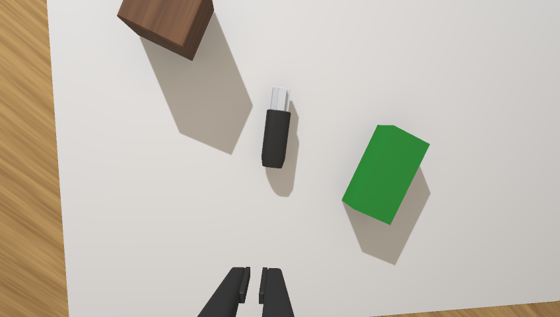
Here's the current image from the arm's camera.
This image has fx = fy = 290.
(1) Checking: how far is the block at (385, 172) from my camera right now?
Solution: 196 mm.
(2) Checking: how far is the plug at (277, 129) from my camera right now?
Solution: 190 mm.
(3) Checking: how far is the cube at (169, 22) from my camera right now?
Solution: 153 mm.
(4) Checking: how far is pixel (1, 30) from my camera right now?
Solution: 173 mm.
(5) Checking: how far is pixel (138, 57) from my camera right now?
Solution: 185 mm.
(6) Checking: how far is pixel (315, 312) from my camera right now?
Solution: 227 mm.
